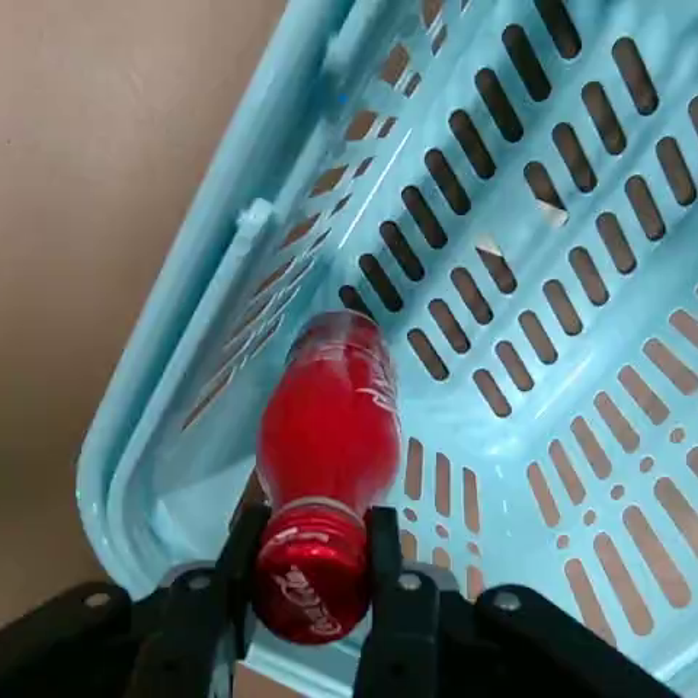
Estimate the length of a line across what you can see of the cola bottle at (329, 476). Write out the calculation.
True size: about 4.4 cm
Endpoints: (257, 476), (394, 477)
Apparent size = sqrt((394 - 257)^2 + (477 - 476)^2) = 137 px
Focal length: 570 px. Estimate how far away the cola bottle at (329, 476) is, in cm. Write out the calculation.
Depth = focal length * true size / apparent size = 570 * 4.4 / 137 = 18.3 cm
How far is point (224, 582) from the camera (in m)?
0.112
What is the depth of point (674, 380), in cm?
26.9
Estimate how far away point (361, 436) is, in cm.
17.9
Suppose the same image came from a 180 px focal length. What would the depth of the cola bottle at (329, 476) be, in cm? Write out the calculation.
Depth = focal length * true size / apparent size = 180 * 4.4 / 137 = 5.8 cm
